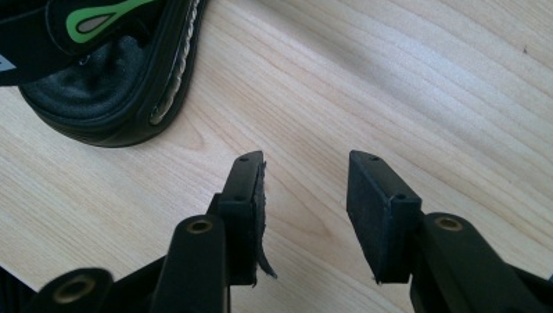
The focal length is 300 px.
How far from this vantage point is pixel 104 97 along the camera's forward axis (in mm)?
128

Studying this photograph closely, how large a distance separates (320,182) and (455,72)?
87 mm

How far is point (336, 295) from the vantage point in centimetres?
15.5

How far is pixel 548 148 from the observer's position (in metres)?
0.146

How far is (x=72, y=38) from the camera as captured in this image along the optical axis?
0.094 m

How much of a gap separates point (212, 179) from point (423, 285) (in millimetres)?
114

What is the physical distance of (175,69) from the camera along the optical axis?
13.9 cm

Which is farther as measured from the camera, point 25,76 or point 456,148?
point 456,148

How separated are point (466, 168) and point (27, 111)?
9.17 inches

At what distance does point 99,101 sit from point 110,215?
0.066 m

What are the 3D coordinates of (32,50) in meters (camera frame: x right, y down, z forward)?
(-0.071, -0.031, 0.089)

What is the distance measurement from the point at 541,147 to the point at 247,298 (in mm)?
167

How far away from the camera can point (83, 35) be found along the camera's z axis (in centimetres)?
9.7

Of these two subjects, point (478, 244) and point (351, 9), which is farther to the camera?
point (351, 9)

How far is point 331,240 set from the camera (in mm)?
155

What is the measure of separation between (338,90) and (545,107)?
4.02 inches

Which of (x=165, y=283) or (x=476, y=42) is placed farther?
(x=476, y=42)

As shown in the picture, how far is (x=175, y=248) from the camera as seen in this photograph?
62mm

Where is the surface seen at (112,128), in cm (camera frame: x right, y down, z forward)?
(-7.1, -1.2, 13.2)

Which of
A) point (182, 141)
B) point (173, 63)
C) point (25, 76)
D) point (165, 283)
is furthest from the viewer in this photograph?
point (182, 141)

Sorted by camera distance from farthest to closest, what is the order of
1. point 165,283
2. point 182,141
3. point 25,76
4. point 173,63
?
point 182,141, point 173,63, point 25,76, point 165,283

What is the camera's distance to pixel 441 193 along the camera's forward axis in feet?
0.493

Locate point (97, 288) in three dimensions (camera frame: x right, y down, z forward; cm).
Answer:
(-3.2, 2.4, 5.5)
